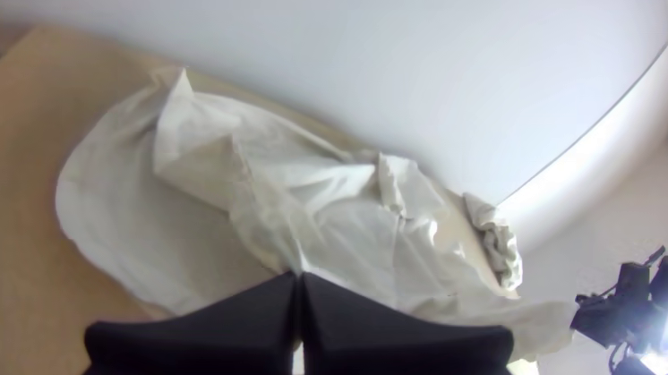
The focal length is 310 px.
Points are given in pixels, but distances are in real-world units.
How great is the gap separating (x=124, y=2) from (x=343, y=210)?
0.544 metres

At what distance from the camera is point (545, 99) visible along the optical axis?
75.9cm

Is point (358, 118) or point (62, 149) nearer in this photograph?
point (62, 149)

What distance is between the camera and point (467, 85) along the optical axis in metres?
0.700

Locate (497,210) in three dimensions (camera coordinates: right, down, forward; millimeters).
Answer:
(434, 56, 735)

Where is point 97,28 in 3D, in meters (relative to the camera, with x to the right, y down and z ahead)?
(-0.447, -0.324, 0.410)

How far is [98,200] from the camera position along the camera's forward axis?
9.02 inches

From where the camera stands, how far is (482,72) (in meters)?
0.672

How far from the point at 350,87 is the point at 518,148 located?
65.2cm

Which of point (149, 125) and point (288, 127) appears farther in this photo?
point (288, 127)

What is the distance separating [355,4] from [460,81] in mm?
332

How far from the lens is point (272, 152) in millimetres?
407

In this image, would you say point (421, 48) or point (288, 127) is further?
point (421, 48)

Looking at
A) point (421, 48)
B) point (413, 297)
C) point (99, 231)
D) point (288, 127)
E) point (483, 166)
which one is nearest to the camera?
point (99, 231)

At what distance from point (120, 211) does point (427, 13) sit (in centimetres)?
62.5

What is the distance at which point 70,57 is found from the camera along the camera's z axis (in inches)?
11.22

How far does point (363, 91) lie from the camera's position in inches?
26.70

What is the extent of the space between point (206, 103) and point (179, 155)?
11.9cm

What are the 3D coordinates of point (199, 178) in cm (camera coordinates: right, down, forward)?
(-13.1, -1.0, 28.2)

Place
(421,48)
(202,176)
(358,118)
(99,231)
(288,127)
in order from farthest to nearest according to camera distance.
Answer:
1. (358,118)
2. (421,48)
3. (288,127)
4. (202,176)
5. (99,231)

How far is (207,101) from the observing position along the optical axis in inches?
14.86

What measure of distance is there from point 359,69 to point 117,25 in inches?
20.02

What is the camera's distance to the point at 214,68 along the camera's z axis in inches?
22.11
